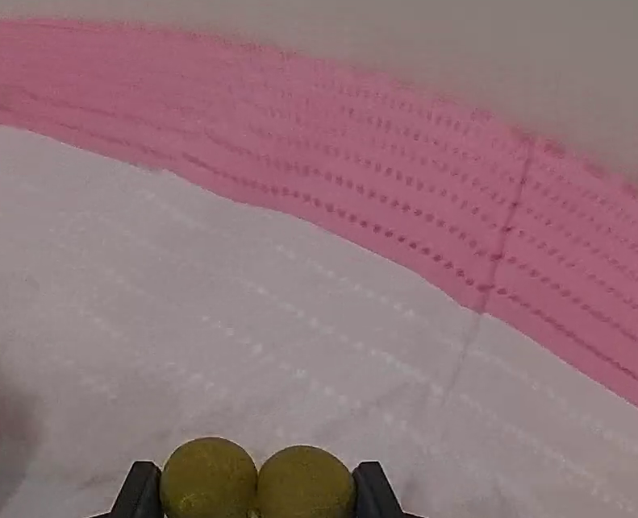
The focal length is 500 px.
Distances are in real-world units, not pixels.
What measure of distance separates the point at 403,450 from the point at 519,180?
160 mm

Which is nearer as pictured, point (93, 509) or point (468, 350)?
point (93, 509)

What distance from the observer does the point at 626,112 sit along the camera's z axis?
234mm

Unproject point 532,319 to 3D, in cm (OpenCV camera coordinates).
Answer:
(8.6, 2.1, 18.4)

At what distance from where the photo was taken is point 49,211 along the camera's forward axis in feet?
0.682

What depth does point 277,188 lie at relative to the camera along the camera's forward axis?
22.2 centimetres

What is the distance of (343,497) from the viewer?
0.100 metres

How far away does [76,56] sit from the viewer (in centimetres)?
32.5

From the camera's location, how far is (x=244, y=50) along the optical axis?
32.0 cm

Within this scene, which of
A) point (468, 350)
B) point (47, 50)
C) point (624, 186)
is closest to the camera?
point (468, 350)

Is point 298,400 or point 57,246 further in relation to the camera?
point 57,246

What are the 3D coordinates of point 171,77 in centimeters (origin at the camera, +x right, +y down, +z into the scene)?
(-8.9, -11.9, 29.3)

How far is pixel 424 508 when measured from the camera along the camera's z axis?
13.3 cm

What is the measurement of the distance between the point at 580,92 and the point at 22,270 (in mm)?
298

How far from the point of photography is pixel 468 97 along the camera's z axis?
0.285 m

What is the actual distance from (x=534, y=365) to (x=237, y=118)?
7.52 inches

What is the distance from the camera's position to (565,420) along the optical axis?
0.513 ft

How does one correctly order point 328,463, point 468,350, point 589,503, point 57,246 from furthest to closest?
point 57,246
point 468,350
point 589,503
point 328,463

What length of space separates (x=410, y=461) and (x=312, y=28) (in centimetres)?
27.0

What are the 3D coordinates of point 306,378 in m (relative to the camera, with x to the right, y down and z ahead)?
(-0.004, 0.039, 0.160)

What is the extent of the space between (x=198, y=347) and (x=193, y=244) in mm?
49

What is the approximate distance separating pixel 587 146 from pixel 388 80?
5.04 inches

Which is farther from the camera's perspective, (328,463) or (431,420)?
(431,420)
